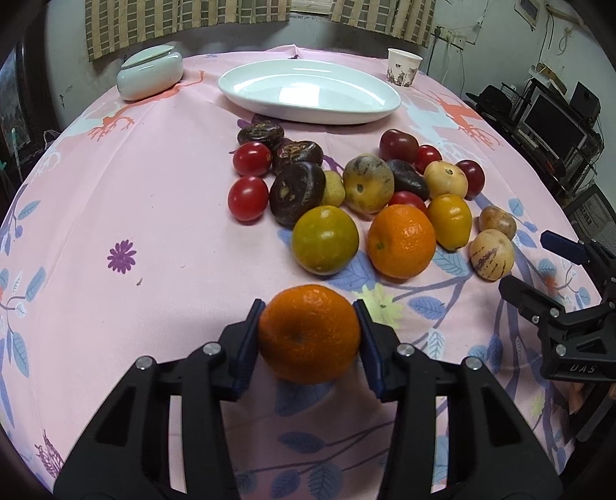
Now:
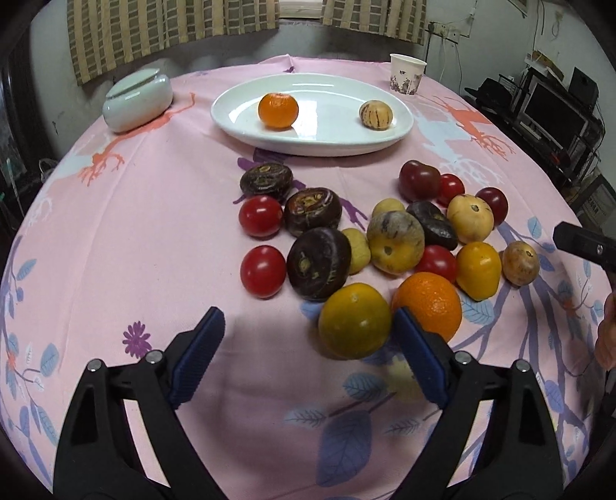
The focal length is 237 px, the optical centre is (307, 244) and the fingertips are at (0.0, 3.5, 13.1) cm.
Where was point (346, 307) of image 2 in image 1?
[315, 219]
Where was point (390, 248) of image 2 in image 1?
[361, 185]
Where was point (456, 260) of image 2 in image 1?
[427, 209]
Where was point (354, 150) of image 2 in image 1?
[342, 119]
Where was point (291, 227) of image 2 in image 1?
[277, 169]
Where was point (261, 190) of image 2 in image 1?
[254, 139]
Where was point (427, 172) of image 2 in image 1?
[406, 139]
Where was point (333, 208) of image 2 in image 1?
[315, 154]
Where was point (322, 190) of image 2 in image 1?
[307, 142]
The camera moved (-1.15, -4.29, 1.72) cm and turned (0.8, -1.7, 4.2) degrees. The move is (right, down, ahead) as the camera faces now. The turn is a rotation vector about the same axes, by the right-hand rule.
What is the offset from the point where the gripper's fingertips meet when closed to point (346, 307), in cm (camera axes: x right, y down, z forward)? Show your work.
Match in image 1: (315, 219)
Lens distortion: small
With the camera's turn undone = (315, 219) rotated by (-0.8, 1.7, -4.2) degrees = (320, 222)
Shift in y = 222 - 307 = -85 px
Pixels from centre = 222 - 244 = -22 px
Depth = (focal length * move down - pixels from centre * move ahead) / shift = (237 * (-4.29) - (-22) * 1.72) / (-85) = (-1016.73 - (-37.84)) / (-85) = -978.89 / (-85) = 11.5 cm
Right of the camera = (x - centre x) * depth / focal length = (346 - 307) * 11.5 / 237 = 1.9 cm
Down from the camera = (y - centre y) * depth / focal length = (307 - 244) * 11.5 / 237 = 3.1 cm
Offset = (right, down, depth) - fingertips = (1.9, 3.1, 11.5) - (0.0, 3.5, 13.1) = (1.9, -0.4, -1.6) cm
Between the fingers? yes
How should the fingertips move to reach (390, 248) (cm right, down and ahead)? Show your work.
Match in image 1: (361, 185)
Lens distortion: small
With the camera's turn undone = (361, 185) rotated by (-0.8, 1.7, -4.2) degrees = (364, 184)
Shift in y = 184 - 248 = -64 px
Pixels from centre = 184 - 244 = -60 px
Depth = (focal length * move down - pixels from centre * move ahead) / shift = (237 * (-4.29) - (-60) * 1.72) / (-64) = (-1016.73 - (-103.2)) / (-64) = -913.53 / (-64) = 14.3 cm
Right of the camera ~ 5.2 cm
Down from the camera ~ 0.3 cm
Offset = (right, down, depth) - fingertips = (5.2, 0.3, 14.3) - (0.0, 3.5, 13.1) = (5.2, -3.2, 1.2) cm
Between the fingers? no
